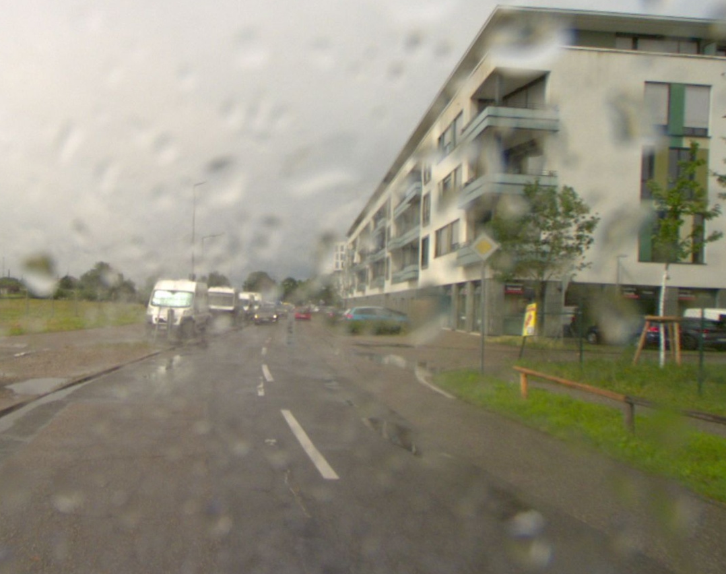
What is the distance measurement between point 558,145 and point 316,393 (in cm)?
3030

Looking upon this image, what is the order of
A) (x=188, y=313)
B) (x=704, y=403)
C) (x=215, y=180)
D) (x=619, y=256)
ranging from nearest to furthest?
(x=704, y=403), (x=188, y=313), (x=215, y=180), (x=619, y=256)

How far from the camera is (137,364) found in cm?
1460

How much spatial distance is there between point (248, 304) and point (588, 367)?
1658 inches

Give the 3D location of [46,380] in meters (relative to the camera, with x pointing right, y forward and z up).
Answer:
(-6.17, 10.83, -1.85)

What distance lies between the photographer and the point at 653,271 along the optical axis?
39.9 metres

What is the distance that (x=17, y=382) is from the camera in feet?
33.5

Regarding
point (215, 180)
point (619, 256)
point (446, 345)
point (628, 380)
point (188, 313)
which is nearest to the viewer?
point (628, 380)

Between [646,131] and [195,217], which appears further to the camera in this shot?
[646,131]

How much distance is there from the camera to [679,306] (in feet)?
133

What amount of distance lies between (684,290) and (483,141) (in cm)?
1356

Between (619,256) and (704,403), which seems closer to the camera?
(704,403)

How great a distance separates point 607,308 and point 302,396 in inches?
1242

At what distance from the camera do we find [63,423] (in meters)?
7.36

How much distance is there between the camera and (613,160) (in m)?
39.0

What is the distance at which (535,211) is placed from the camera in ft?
97.9

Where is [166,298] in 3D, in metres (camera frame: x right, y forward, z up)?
(-8.41, 25.00, -0.47)

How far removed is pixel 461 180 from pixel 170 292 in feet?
80.0

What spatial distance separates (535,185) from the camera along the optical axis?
1191 inches

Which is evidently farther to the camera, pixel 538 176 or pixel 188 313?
pixel 538 176

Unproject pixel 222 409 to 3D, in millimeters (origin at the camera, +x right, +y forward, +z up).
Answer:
(-2084, 8768, -1796)

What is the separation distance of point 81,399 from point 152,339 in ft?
46.7

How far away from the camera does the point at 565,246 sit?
3101 centimetres
